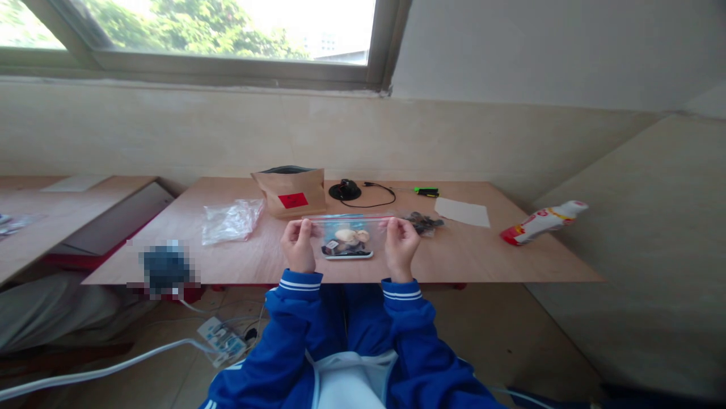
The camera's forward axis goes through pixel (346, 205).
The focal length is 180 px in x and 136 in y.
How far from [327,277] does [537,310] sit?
113.7cm

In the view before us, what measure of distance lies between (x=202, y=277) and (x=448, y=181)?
0.928 metres

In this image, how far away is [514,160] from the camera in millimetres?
704

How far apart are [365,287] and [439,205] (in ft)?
1.483

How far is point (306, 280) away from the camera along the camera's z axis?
0.299m

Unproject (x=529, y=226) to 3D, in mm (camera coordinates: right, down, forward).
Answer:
(475, 71, 471)

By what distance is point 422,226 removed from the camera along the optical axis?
528 mm

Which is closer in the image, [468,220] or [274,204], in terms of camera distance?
[274,204]

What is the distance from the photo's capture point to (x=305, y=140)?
61.5 centimetres

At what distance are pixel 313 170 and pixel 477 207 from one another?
604mm

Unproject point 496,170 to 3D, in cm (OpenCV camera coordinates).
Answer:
(61.8, -19.5, 74.6)

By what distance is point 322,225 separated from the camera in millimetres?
325

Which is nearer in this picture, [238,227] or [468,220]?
[238,227]

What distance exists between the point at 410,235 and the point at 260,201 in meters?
0.531

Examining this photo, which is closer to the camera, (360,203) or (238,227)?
(238,227)

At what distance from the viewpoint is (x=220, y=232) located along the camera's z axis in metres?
0.506

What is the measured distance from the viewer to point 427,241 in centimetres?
51.8

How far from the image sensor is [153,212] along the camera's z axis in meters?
0.719

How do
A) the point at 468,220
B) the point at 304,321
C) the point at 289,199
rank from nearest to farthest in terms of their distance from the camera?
the point at 304,321
the point at 289,199
the point at 468,220

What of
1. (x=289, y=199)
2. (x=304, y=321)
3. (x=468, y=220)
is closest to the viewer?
(x=304, y=321)

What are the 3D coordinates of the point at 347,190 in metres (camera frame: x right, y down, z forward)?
(0.004, -0.076, 0.678)

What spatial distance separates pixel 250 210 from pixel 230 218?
0.199 feet

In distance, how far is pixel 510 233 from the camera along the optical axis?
0.521 meters
